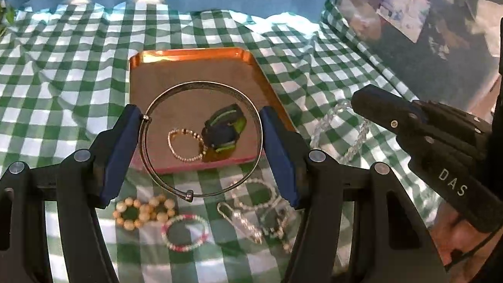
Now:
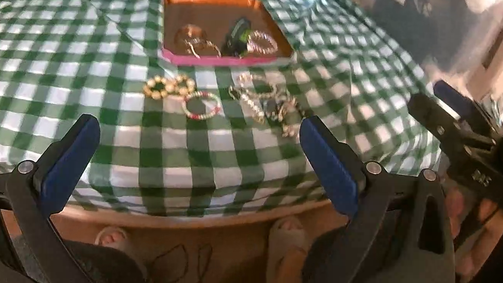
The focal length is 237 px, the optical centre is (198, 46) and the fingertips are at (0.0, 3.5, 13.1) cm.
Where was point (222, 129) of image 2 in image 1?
[212, 259]
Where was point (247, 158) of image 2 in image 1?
out of view
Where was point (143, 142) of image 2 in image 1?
[123, 280]
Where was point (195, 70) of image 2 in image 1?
[175, 180]
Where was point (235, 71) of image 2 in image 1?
[224, 175]
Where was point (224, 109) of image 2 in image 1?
[213, 235]
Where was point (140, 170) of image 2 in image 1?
out of view
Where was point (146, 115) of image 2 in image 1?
[121, 249]
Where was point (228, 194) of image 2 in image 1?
out of view
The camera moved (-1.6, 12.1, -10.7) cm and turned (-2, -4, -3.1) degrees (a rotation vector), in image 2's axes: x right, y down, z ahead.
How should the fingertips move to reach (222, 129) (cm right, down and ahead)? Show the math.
Same point in image 1: (212, 259)
Lens distortion: too large to triangulate
Estimated depth ≈ 29.3 cm
Right of the camera ≈ 3.1 cm
Down from the camera ≈ 10.9 cm
From the fingertips = (right, down, depth) − fingertips = (3.1, 10.9, 29.3) − (0.0, 3.5, 13.1) = (3.1, 7.4, 16.2) cm
Between the fingers? no
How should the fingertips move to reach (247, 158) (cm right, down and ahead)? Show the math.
Same point in image 1: out of view, so can't triangulate
Estimated depth ≈ 26.1 cm
Right of the camera ≈ 5.9 cm
Down from the camera ≈ 13.7 cm
From the fingertips = (right, down, depth) − fingertips = (5.9, 13.7, 26.1) − (0.0, 3.5, 13.1) = (5.9, 10.2, 13.0) cm
Between the fingers? no
